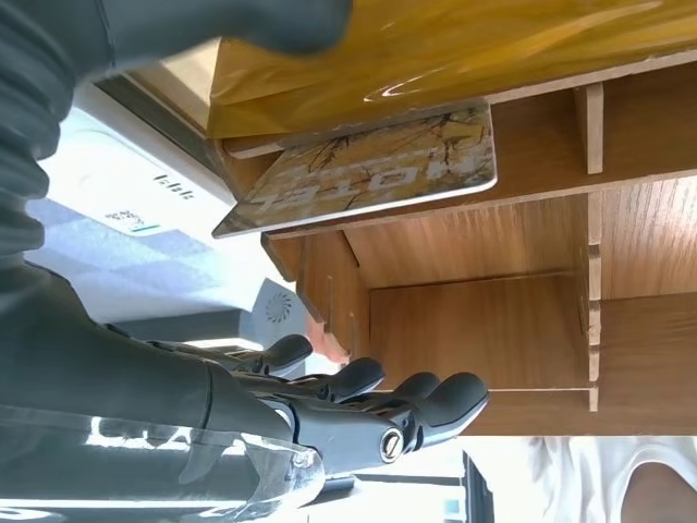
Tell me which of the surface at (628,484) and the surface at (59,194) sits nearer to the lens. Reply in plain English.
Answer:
Pretty sure it's the surface at (59,194).
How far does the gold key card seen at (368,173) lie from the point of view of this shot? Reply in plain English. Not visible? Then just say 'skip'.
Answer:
9.7cm, roughly.
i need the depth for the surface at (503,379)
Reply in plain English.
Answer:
Depth: 20.4cm.
